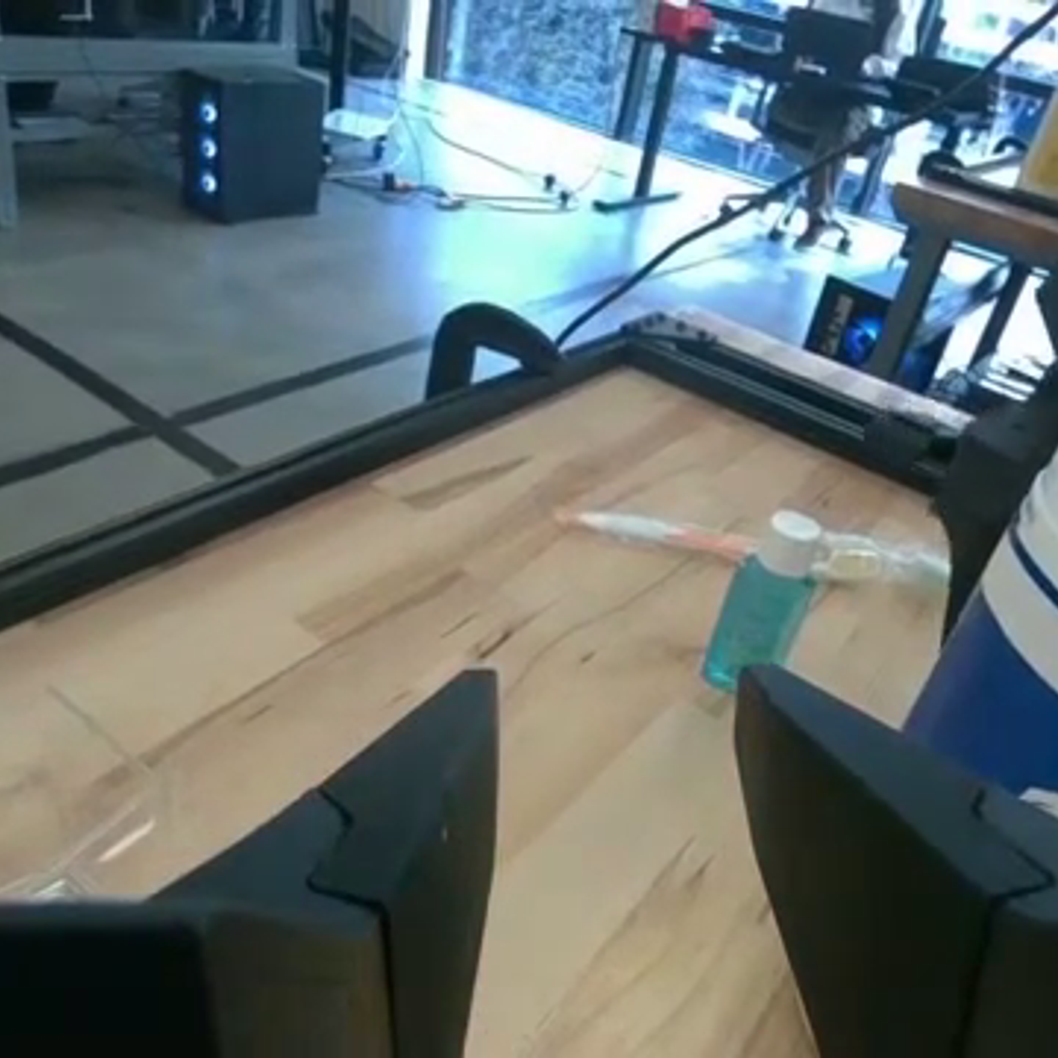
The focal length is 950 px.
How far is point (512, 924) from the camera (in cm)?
32.2
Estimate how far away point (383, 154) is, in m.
4.465
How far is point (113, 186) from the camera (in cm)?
359.3
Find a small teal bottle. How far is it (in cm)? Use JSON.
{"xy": [774, 586], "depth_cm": 40.7}
